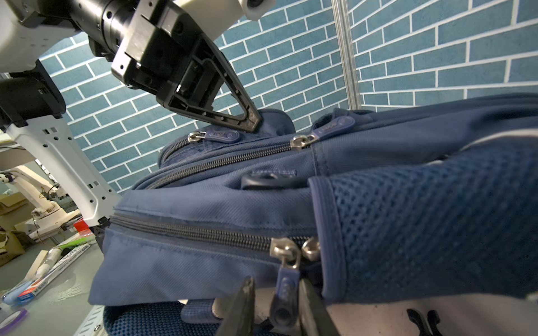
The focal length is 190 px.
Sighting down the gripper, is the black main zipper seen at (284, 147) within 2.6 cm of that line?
nope

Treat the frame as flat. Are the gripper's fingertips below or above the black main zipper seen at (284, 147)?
below

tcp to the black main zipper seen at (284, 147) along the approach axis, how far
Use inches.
2.7 in

